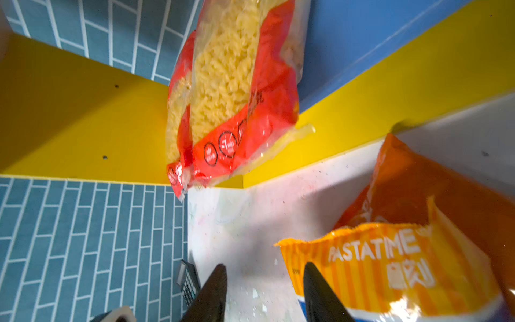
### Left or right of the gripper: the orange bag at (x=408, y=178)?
Right.

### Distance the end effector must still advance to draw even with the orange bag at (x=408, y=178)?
0.078m.

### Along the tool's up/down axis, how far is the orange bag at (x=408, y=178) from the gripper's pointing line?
Up by 0.007m.

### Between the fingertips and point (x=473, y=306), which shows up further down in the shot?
Point (x=473, y=306).

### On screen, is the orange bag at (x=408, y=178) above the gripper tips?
Yes.

